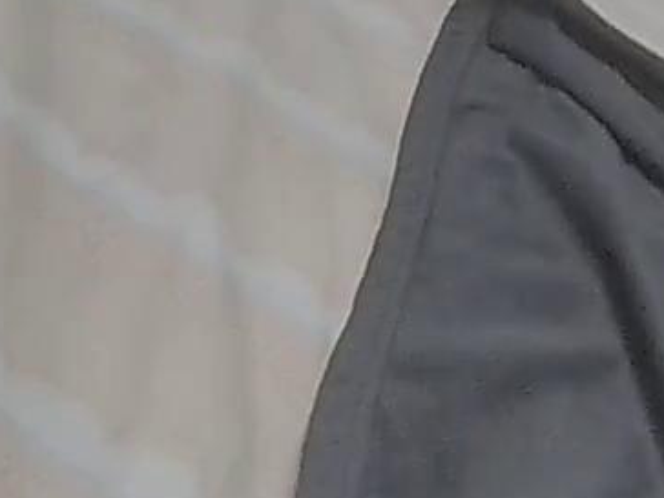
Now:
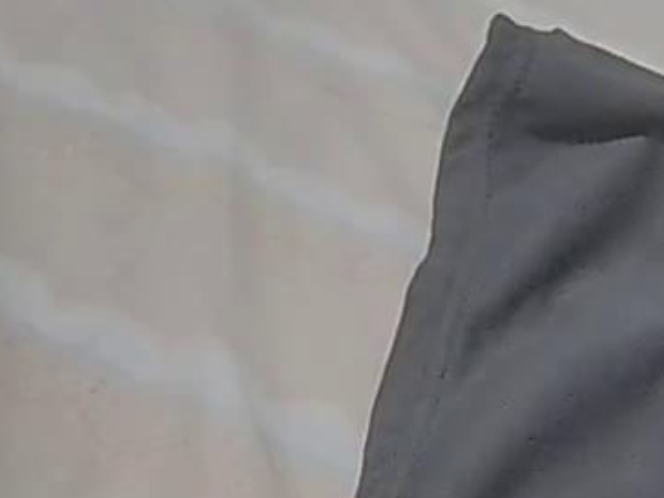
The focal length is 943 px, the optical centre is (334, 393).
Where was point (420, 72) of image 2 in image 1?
[415, 33]
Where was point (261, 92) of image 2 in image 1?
[277, 26]
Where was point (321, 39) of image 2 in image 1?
out of view
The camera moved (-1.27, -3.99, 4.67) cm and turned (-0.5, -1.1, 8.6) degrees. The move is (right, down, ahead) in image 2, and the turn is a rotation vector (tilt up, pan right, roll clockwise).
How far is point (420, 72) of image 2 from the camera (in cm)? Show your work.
Same point in image 1: (415, 33)
Lens distortion: too large to triangulate
Depth ≈ 31.2 cm
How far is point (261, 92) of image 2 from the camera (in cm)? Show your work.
Same point in image 1: (277, 26)
Lens distortion: too large to triangulate
Depth ≈ 28.6 cm
